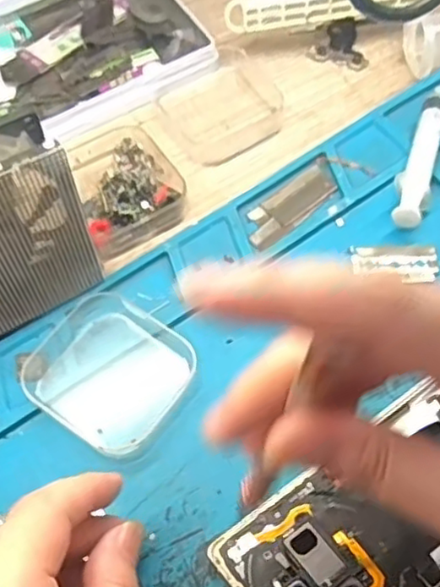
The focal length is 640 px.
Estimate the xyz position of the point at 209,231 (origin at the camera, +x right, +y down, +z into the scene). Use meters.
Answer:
(-0.005, -0.029, 0.343)

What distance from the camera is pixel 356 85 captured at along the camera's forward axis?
16.06 inches

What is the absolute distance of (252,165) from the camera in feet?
1.249

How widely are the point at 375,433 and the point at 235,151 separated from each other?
249 mm

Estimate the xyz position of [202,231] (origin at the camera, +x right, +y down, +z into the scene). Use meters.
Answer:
(-0.008, -0.028, 0.342)

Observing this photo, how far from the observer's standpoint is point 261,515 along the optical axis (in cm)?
25.6

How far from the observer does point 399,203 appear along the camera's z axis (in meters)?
0.338

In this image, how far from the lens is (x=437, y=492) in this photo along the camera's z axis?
0.162 m

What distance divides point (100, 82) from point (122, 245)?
11.4cm

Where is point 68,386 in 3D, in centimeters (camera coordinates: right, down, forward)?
(-6.9, 4.4, 29.6)

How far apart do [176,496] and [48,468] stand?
0.058m

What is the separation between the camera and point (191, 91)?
40.4 cm

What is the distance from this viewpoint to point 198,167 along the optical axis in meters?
0.378

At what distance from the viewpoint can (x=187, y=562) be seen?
252 millimetres

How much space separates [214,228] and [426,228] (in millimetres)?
110

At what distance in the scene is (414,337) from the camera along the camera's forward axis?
0.143m

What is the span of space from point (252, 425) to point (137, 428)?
11.8 centimetres
